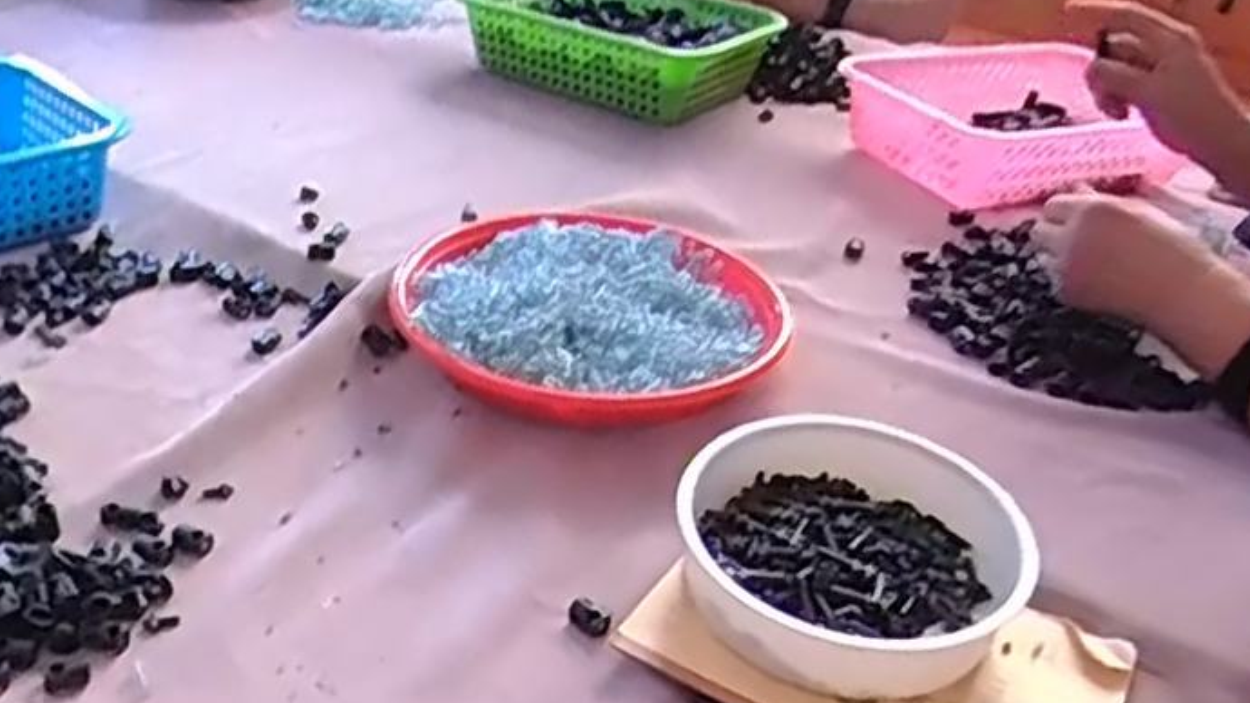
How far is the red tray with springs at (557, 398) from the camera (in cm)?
74.9
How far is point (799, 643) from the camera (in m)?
0.537
